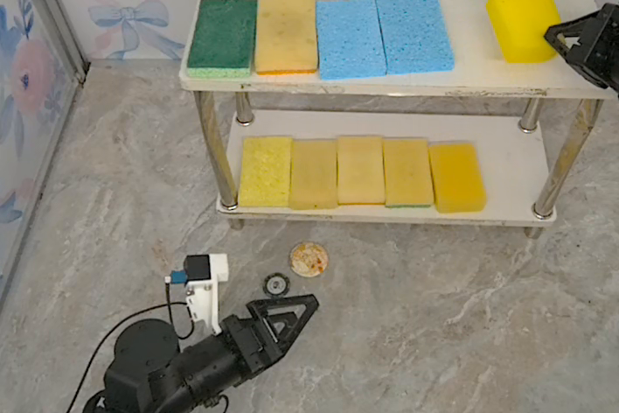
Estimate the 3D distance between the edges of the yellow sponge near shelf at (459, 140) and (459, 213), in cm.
11.6
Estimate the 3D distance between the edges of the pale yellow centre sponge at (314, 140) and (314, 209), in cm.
11.1
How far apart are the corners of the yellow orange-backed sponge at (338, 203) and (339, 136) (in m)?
0.111
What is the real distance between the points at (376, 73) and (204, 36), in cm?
20.2
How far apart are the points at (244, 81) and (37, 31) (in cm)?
60.3
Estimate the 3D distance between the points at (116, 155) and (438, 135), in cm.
53.9
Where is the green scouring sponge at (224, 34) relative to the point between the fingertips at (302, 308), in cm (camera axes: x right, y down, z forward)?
-9.0, -31.5, -0.6
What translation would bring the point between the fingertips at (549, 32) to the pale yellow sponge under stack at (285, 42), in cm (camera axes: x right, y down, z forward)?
-29.4, 0.8, 2.2
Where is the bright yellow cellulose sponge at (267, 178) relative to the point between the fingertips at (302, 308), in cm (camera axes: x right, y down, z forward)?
-7.1, -13.5, 22.2
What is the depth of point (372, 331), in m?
0.908
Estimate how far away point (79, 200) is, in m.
1.044
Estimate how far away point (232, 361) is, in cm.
67.6
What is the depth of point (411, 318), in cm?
92.1
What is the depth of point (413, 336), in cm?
90.5
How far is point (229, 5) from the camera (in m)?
0.781
